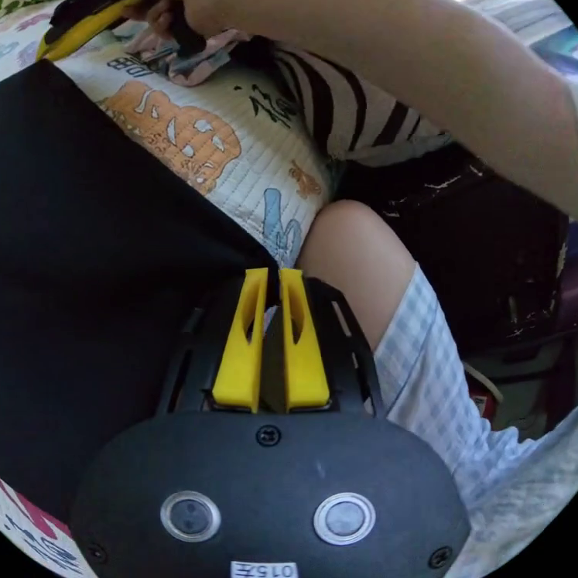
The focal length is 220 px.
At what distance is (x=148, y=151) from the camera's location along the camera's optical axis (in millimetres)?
142

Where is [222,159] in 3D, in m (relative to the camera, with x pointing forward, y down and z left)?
(0.182, -0.126, 0.065)

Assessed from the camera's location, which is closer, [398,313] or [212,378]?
[212,378]

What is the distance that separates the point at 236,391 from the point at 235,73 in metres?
0.396

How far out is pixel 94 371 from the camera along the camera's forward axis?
9.2 centimetres

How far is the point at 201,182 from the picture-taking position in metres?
0.165

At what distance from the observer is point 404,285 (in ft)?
0.566

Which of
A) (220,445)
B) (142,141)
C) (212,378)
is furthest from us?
(142,141)

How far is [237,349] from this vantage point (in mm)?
77

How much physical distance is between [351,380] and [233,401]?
0.039 meters

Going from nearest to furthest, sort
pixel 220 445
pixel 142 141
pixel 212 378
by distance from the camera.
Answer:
pixel 220 445 → pixel 212 378 → pixel 142 141

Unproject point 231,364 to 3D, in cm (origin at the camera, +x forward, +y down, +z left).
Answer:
(7.2, 2.7, 2.0)

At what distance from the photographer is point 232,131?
19.6 cm

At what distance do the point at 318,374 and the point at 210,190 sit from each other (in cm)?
16.9

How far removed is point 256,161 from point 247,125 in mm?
60

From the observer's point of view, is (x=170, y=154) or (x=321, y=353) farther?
(x=170, y=154)

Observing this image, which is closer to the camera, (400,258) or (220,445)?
(220,445)

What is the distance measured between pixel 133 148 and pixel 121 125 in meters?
0.039

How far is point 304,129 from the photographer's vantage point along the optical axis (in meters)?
0.266

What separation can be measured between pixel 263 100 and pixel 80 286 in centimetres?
31.9

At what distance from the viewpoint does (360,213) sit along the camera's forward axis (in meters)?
0.204

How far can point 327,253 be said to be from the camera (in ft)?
0.623

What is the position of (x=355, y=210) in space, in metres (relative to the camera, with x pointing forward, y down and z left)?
(0.206, -0.078, -0.069)
